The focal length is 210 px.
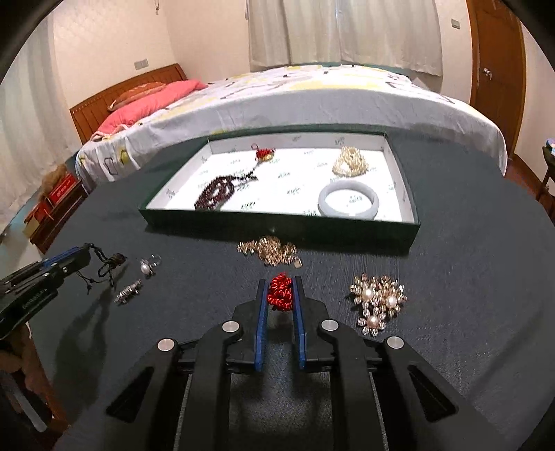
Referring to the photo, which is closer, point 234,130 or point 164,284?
point 164,284

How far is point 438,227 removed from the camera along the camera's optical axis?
0.187 meters

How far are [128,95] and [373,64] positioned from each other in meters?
1.814

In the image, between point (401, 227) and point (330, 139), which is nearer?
point (401, 227)

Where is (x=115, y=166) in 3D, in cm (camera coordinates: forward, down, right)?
(76.4, -32.1, -79.6)

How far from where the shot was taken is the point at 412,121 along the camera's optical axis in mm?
382

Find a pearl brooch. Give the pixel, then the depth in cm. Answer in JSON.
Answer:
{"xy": [376, 301], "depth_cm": 14.0}

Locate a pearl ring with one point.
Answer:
(149, 265)

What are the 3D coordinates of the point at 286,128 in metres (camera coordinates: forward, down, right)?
(0.461, -0.247, 0.015)

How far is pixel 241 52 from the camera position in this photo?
1405 millimetres

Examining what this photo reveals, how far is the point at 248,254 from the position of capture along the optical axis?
0.676 feet

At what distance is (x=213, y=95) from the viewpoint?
2.455ft

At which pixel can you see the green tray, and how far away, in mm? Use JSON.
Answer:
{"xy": [278, 228], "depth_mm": 197}

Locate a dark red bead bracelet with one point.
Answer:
[214, 192]

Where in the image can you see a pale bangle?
[348, 202]

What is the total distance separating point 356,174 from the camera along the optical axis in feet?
0.865

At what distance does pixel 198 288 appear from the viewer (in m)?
0.186

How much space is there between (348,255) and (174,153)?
517 mm

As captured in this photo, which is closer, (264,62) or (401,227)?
(401,227)

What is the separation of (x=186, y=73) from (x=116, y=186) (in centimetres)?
206.0

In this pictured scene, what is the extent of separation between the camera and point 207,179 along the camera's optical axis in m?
0.321

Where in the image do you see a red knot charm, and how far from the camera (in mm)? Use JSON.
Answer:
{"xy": [280, 293], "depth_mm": 122}

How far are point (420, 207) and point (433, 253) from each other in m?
0.069
